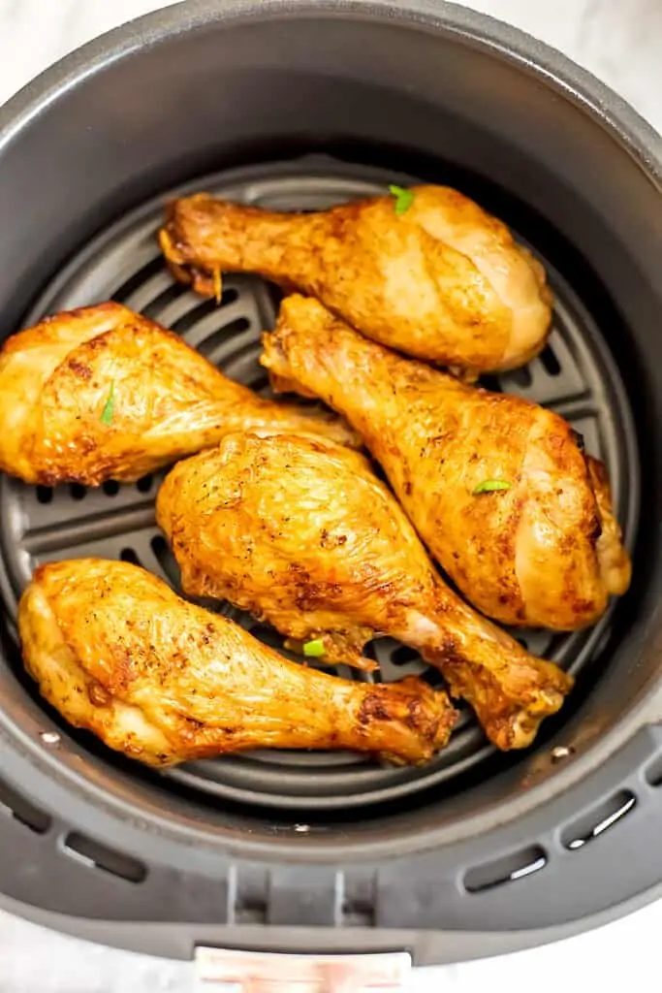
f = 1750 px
Q: does the camera sit more than 20 cm from the basket ventilation hole at (104, 858)
A: Yep.
Q: distance camera the spot at (294, 455)
A: The spot at (294, 455) has a depth from the camera of 50.4 cm.
Q: Need the farther of the slot vent in basket at (505, 869) and the spot at (356, 138) from the camera.
A: Out of the slot vent in basket at (505, 869) and the spot at (356, 138), the one further from the camera is the spot at (356, 138).
Q: Estimate the true distance between the slot vent in basket at (505, 869) and the basket ventilation hole at (104, 858).
A: The segment joining the slot vent in basket at (505, 869) and the basket ventilation hole at (104, 858) has a length of 10.4 cm.
Q: Report the depth value at the spot at (239, 458).
A: The spot at (239, 458) sits 50.5 cm from the camera.
